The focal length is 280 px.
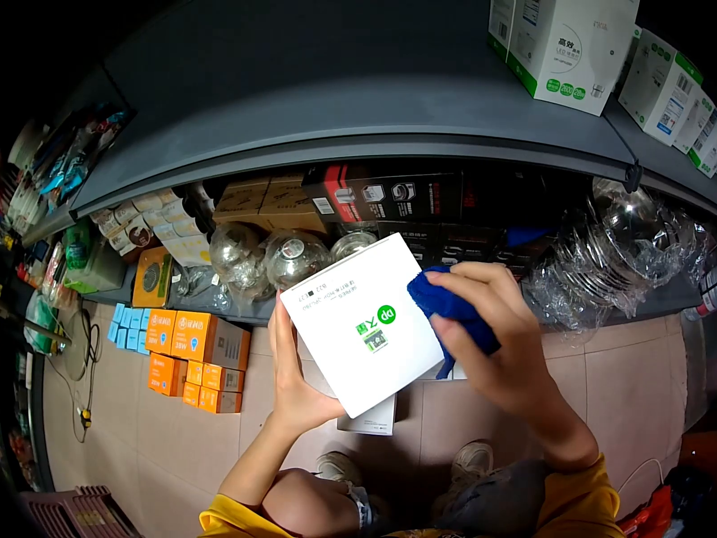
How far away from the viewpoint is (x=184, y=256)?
2.105 feet

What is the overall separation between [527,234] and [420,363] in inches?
11.22

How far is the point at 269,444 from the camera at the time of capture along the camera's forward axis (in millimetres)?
233

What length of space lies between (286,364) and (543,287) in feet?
1.71

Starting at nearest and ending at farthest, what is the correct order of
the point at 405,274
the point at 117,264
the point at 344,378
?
the point at 344,378, the point at 405,274, the point at 117,264

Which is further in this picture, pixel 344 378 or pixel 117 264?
pixel 117 264

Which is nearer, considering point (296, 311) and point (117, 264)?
point (296, 311)

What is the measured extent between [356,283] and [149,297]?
0.79m

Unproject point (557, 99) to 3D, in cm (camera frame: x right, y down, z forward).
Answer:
(22.0, -19.1, 20.4)

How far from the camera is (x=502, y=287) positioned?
0.17 m

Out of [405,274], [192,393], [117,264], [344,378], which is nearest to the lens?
[344,378]

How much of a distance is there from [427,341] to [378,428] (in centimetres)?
33.9

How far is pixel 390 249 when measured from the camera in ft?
0.69

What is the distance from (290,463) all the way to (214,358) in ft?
1.14

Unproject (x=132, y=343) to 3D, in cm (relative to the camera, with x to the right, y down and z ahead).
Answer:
(-67.2, 21.7, 59.1)

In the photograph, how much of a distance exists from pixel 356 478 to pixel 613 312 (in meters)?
0.70

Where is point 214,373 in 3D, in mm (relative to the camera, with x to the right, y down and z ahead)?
(-371, 265, 602)

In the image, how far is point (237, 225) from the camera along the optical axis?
54.3 centimetres

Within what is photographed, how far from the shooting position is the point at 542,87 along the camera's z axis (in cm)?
19.9

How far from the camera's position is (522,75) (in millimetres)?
224

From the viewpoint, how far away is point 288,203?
53.5 centimetres

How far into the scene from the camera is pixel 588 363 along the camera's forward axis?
0.53 m

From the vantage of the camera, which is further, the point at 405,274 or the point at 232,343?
the point at 232,343
